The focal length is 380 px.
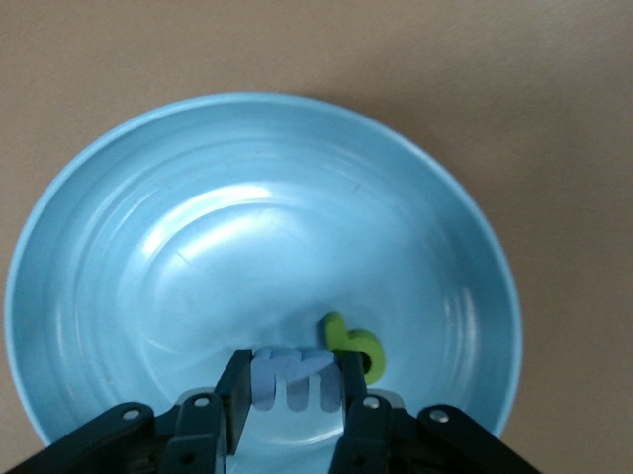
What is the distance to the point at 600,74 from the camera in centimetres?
14.6

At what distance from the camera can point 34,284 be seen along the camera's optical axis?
15.1 cm

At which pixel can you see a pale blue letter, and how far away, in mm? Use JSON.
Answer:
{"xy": [296, 378], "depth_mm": 147}

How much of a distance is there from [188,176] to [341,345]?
0.093 metres

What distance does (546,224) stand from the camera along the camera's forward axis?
0.523 ft

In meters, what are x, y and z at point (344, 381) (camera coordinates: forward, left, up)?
(0.135, -0.009, -0.050)

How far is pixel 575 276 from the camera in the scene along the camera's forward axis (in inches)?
6.45

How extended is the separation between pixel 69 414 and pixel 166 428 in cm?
9.0

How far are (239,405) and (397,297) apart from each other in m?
0.076

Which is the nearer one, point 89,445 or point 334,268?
point 89,445

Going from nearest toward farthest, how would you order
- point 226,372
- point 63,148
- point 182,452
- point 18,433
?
point 182,452 → point 226,372 → point 63,148 → point 18,433

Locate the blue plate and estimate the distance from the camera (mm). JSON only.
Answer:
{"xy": [119, 248], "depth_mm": 162}

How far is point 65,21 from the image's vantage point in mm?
149

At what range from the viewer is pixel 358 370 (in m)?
0.141

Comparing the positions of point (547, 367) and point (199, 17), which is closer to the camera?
point (199, 17)

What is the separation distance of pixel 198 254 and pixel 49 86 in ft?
0.296

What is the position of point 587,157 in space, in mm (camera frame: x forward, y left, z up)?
(153, -107, 34)

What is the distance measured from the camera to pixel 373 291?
6.47 inches

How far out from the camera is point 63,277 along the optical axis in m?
0.158
